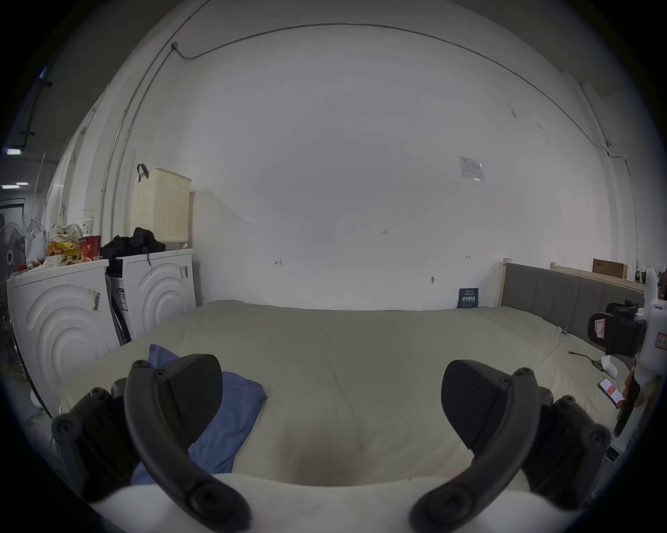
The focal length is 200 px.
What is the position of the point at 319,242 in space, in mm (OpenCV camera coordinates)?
(-89, -150, 1168)

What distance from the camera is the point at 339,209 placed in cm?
114.1

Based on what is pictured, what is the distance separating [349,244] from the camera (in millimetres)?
1162

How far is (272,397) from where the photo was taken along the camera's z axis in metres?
0.41

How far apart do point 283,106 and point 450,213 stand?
1368 millimetres

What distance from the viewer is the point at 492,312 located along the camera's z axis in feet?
3.17

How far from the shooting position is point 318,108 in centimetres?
105.8

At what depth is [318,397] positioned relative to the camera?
42.9 cm

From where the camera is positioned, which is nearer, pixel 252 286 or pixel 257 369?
pixel 257 369

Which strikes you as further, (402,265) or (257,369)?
(402,265)

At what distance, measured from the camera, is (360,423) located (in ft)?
1.13

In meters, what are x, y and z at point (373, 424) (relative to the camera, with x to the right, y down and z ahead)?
(0.086, 0.347, 0.337)

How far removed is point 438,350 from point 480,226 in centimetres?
99.5

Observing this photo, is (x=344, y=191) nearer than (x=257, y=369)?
No

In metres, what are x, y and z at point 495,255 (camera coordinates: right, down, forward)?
(1.176, -0.084, 1.123)

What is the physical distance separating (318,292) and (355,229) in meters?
0.44

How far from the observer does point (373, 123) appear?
3.479ft

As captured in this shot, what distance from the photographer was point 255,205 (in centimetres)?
115.9

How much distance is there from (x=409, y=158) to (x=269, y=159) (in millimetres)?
910

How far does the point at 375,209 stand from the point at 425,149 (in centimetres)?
57.0

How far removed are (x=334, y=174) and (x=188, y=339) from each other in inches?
45.51
